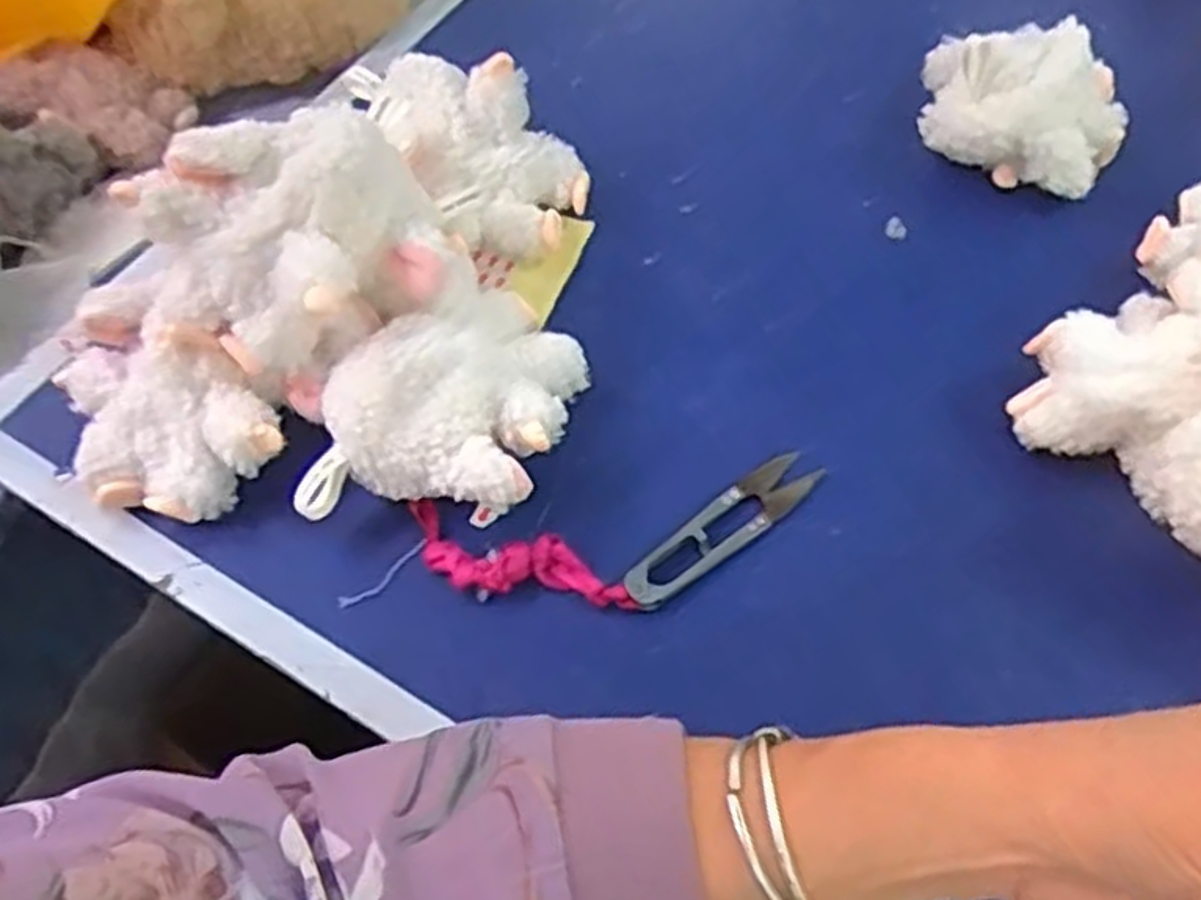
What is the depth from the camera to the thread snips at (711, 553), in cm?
44.0
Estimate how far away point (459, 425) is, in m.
0.409
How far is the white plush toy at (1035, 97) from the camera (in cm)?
53.6
